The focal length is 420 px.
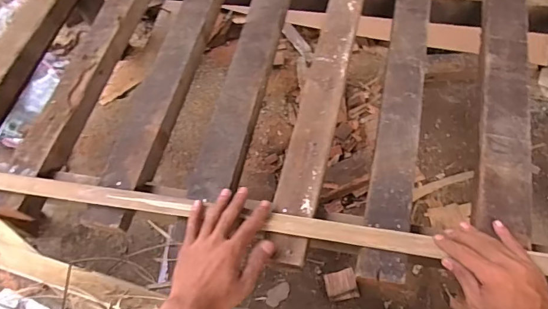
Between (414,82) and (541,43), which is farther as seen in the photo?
(541,43)

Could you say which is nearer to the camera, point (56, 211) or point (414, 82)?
point (414, 82)

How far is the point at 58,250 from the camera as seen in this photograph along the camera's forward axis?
93.1 cm

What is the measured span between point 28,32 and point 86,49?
143 millimetres

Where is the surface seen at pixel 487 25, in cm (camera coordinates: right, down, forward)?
(35.0, -20.9, 67.3)

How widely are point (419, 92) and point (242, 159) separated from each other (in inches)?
11.17

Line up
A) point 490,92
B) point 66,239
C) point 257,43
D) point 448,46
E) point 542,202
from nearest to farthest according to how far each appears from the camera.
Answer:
point 490,92
point 257,43
point 542,202
point 66,239
point 448,46

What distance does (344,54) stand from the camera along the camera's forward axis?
68.6cm

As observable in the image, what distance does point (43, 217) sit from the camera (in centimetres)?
96.8

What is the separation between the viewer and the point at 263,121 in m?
1.030

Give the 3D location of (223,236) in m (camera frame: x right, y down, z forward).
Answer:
(-0.061, 0.102, 0.519)

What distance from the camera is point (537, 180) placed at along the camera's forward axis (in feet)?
2.901

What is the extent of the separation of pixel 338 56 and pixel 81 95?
442mm

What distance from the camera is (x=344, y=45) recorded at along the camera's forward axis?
2.279 feet

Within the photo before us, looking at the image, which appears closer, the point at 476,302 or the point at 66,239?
the point at 476,302

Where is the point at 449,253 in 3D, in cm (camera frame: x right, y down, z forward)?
(20.7, 11.6, 47.9)

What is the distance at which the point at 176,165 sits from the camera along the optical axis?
101.3 cm

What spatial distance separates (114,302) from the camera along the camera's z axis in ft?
2.685

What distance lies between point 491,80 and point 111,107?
902mm

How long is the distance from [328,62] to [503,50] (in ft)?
0.883

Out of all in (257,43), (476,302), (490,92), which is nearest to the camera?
(476,302)

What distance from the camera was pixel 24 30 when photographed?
0.838 m

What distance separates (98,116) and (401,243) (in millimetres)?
855
